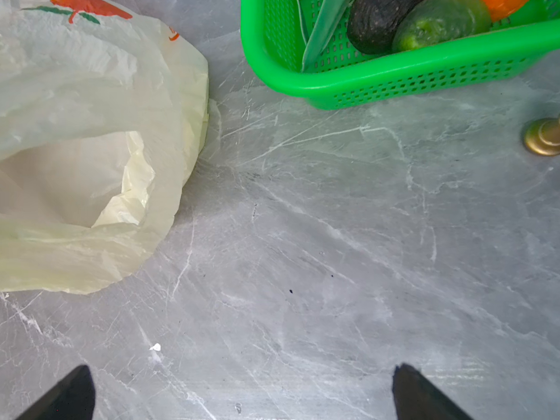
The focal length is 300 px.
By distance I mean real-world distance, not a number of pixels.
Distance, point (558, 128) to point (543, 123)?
Somewhere around 1.5 cm.

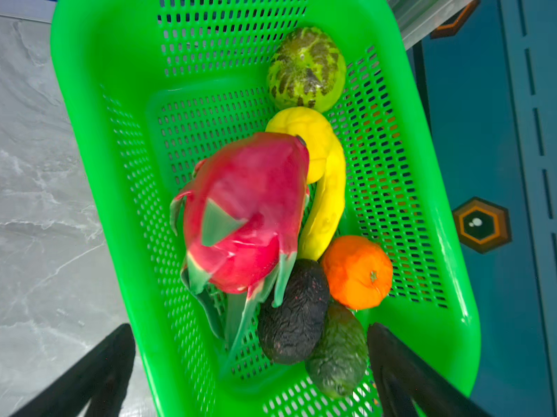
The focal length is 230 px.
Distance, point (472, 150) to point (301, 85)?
Somewhere around 16.8 cm.

